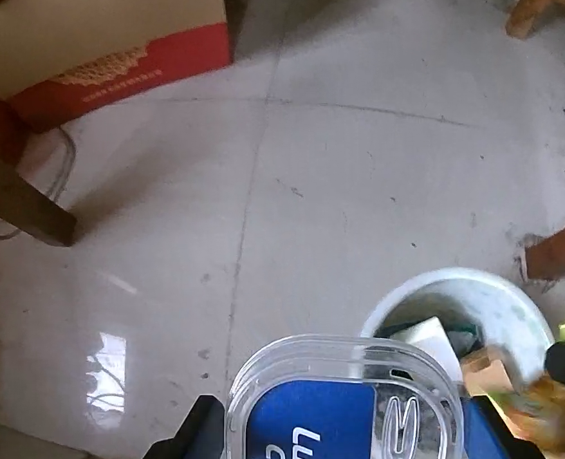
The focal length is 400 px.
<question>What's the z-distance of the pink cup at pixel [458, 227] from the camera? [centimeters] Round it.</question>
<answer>no pink cup visible</answer>
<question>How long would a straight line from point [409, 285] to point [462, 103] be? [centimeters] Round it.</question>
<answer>42</answer>
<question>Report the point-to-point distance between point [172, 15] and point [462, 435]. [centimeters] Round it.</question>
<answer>56</answer>
